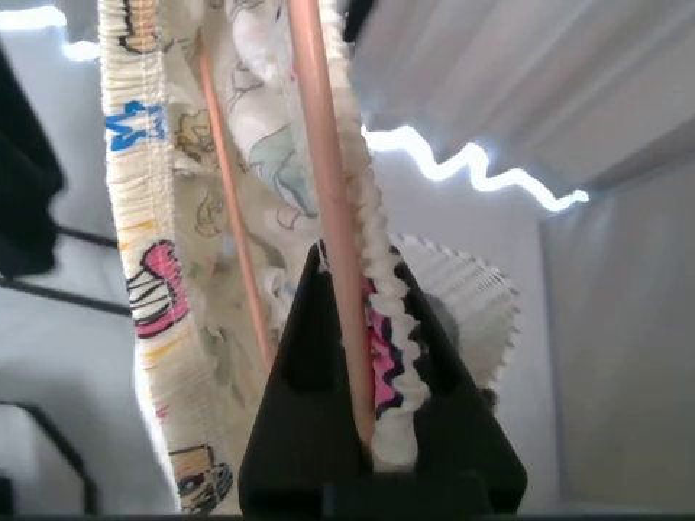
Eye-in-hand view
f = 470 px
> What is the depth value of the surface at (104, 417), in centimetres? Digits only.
96.1
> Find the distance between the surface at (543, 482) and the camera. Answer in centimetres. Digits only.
126.3
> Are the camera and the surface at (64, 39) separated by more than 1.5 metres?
no
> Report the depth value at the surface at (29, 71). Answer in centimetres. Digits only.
109.0
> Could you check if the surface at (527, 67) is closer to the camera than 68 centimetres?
no
